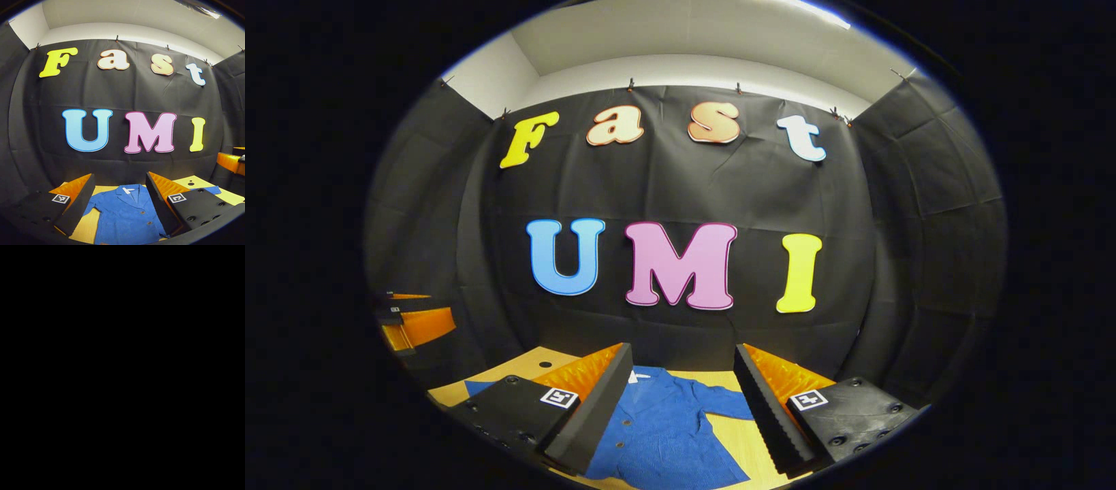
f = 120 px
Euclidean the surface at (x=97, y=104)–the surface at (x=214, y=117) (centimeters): 100
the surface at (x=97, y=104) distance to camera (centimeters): 71
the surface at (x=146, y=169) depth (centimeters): 74
